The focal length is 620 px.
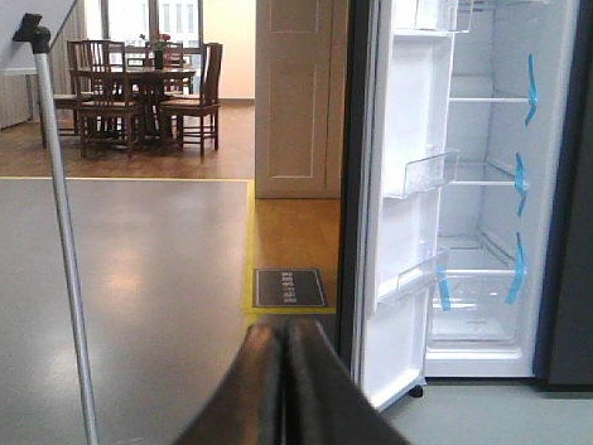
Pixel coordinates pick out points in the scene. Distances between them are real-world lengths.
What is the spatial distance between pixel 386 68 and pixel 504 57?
886 millimetres

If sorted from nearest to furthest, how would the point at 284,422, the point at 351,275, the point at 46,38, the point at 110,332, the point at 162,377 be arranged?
1. the point at 284,422
2. the point at 46,38
3. the point at 351,275
4. the point at 162,377
5. the point at 110,332

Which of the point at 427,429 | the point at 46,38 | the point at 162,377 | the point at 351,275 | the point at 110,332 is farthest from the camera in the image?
the point at 110,332

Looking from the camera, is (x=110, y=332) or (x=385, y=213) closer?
(x=385, y=213)

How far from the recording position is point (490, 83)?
7.065 ft

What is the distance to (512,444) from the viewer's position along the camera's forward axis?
1.657 metres

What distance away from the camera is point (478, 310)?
1.949 meters

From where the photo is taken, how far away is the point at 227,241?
328.6cm

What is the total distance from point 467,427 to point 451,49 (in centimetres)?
100.4

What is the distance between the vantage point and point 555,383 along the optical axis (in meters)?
1.876

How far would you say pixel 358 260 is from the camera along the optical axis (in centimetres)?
147.7

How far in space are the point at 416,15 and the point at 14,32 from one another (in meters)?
0.845

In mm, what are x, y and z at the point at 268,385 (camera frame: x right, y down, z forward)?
(-4, 24, 92)

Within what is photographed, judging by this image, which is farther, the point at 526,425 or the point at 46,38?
the point at 526,425

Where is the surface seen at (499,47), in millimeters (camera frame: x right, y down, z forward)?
(677, -587, 2096)

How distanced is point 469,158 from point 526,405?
85.1 centimetres

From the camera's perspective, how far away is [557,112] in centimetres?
173.2

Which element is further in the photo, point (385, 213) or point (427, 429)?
point (427, 429)

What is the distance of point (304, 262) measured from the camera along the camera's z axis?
2978 mm

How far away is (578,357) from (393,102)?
0.996 metres

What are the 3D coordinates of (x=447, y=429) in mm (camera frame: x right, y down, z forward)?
(406, 558, 1713)

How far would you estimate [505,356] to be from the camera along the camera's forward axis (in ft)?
6.364

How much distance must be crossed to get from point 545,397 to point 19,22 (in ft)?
5.546
